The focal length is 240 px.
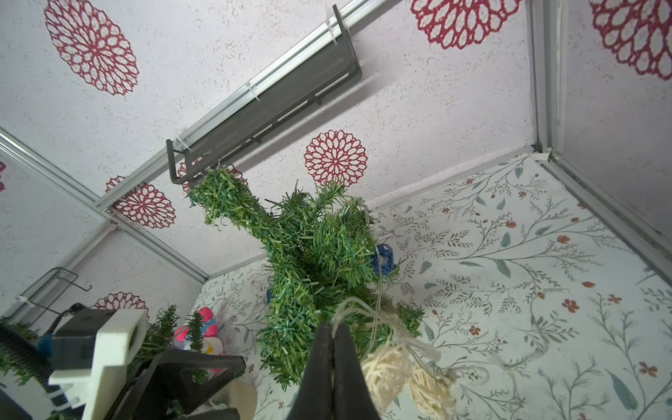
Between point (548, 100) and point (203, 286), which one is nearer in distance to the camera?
point (548, 100)

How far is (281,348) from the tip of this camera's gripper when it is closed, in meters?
0.170

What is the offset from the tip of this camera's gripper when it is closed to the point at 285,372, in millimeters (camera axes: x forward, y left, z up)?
(144, 50, -108)

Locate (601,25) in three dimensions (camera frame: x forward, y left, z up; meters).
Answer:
(0.332, -0.381, 0.239)

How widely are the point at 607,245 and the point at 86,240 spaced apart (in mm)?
1193

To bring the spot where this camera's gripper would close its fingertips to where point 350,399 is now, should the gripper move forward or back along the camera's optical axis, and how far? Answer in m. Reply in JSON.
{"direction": "back", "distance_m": 0.035}

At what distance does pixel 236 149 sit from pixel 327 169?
0.782ft

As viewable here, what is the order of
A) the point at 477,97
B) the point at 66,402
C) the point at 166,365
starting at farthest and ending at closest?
1. the point at 477,97
2. the point at 166,365
3. the point at 66,402

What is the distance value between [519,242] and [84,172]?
3.668 feet

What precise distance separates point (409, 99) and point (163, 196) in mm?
766

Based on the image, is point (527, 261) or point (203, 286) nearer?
point (527, 261)

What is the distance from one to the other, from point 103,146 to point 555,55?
1.056 meters

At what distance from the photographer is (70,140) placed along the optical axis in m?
0.634

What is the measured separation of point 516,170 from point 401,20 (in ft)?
1.242

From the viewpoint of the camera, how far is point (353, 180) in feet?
2.197

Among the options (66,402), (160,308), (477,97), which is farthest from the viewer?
(160,308)

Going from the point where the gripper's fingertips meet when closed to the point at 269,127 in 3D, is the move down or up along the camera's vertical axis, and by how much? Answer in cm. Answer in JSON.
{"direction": "up", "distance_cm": 20.0}

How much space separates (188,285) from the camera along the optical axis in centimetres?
93.9

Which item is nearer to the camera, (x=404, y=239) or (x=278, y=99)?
(x=278, y=99)

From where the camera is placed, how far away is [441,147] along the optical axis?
59.1cm

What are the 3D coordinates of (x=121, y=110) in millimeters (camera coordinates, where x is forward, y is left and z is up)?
(573, 519, 218)

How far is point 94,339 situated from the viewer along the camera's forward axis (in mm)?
173

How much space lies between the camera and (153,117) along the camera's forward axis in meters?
0.581

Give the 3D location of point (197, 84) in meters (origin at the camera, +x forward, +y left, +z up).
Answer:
(0.528, 0.306, 0.254)

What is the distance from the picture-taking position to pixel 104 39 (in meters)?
0.483

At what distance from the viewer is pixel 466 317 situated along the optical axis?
38.4 centimetres

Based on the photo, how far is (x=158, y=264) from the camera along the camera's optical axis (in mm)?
874
